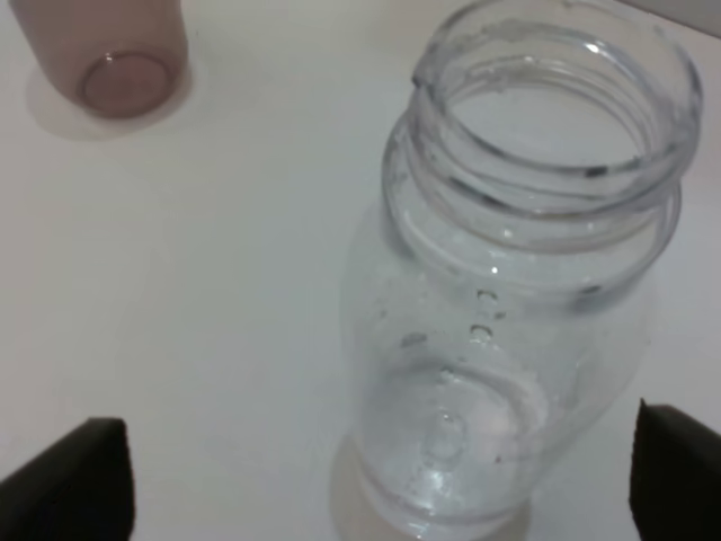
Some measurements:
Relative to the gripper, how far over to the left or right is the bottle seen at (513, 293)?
0.057 metres right
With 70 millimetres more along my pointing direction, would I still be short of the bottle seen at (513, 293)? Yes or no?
yes
